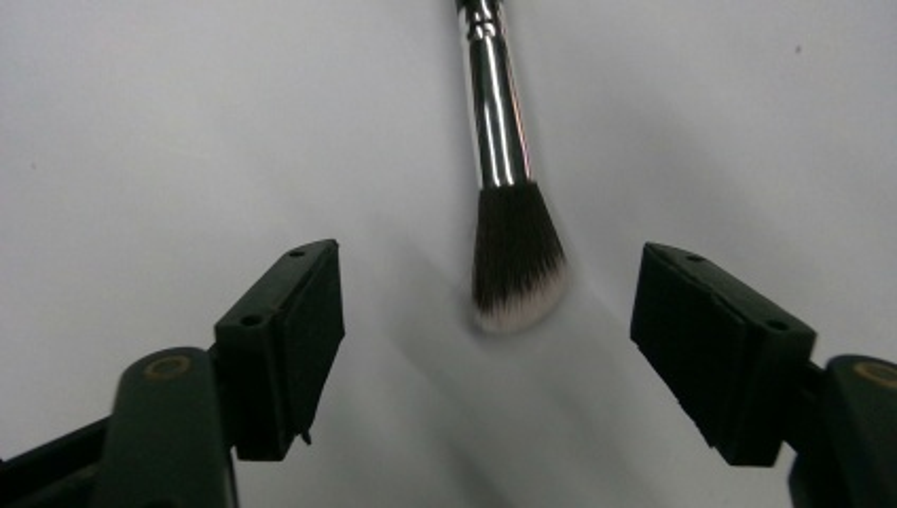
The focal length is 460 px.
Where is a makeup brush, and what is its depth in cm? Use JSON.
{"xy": [519, 252], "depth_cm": 10.8}
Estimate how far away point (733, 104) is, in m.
0.123
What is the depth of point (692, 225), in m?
0.123
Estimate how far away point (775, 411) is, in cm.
6.6
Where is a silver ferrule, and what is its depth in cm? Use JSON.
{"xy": [496, 121], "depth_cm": 11.4}
